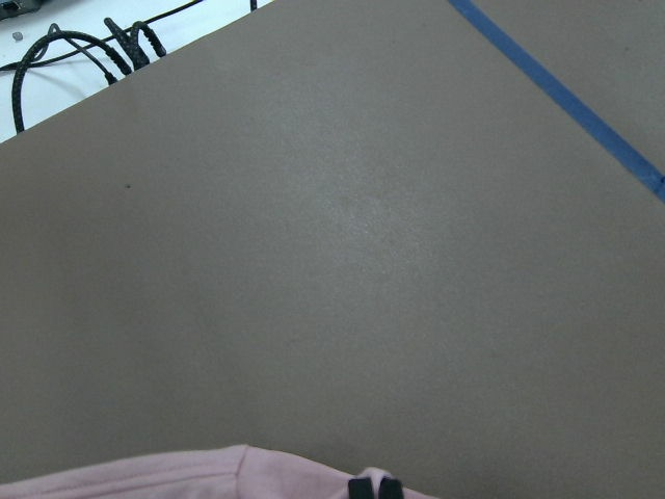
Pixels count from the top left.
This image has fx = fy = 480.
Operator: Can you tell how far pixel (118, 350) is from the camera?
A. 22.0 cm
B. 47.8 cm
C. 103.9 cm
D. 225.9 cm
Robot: A
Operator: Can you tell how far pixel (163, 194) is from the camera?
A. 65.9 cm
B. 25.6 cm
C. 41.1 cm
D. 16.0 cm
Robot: B
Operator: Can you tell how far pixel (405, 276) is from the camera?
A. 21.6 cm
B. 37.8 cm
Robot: A
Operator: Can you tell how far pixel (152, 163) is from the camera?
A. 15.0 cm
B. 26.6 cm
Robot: B
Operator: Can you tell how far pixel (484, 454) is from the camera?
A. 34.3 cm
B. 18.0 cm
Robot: B
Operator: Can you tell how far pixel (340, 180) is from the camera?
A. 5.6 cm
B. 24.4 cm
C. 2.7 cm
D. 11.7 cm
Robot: B
